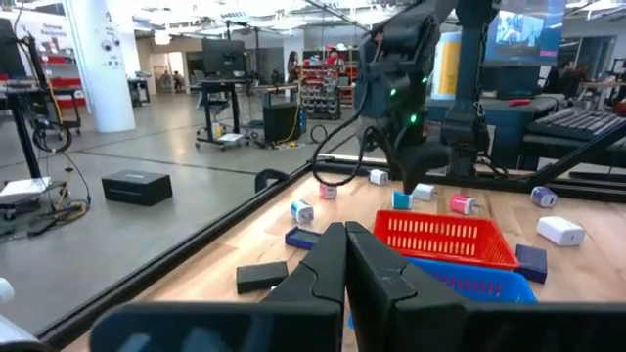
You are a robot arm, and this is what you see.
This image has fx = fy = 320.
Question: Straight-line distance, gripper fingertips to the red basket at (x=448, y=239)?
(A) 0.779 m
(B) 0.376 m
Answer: B

